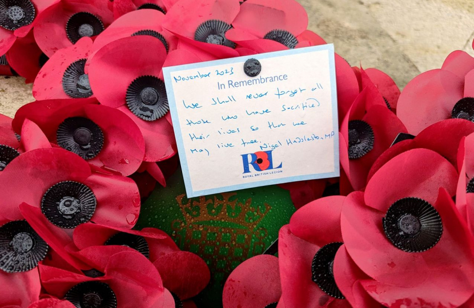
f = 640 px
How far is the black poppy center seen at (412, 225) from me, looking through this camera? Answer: 36.2 cm from the camera.
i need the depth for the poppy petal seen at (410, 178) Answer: Roughly 37.2 cm.
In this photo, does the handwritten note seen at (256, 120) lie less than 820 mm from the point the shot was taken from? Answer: yes
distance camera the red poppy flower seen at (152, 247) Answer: Estimated at 40.0 cm.
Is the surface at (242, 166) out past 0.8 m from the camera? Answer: no
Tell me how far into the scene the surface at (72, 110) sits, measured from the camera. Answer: I'd estimate 39.5 cm.
